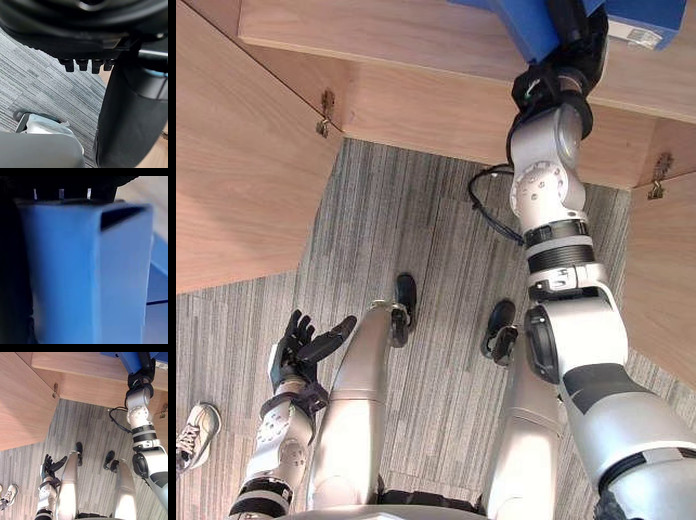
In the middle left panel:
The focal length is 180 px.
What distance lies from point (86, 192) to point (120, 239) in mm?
27

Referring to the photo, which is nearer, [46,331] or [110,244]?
[110,244]

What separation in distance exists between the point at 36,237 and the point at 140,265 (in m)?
0.04

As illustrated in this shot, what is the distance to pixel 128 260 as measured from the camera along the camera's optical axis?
69mm

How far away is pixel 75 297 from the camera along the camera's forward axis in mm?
66

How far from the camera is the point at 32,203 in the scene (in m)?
0.06

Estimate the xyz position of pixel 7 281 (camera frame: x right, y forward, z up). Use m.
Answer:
(-0.027, 0.061, -0.008)

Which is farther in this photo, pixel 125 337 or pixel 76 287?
pixel 125 337

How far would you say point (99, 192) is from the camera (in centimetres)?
7.6

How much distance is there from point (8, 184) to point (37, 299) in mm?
48

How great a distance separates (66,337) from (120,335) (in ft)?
0.08

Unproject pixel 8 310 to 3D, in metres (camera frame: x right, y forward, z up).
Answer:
(-0.027, 0.063, -0.018)

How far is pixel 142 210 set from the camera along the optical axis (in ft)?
0.23

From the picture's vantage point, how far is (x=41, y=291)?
74 millimetres

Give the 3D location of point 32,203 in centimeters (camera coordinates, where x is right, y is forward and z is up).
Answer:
(-1.9, 6.1, 2.0)

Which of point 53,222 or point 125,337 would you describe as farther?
point 125,337

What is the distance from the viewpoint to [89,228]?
55 mm

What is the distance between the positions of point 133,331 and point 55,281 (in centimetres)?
4.7

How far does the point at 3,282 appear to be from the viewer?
59 millimetres

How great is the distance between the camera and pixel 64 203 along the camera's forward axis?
0.06 metres

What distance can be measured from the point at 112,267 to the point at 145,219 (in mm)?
22
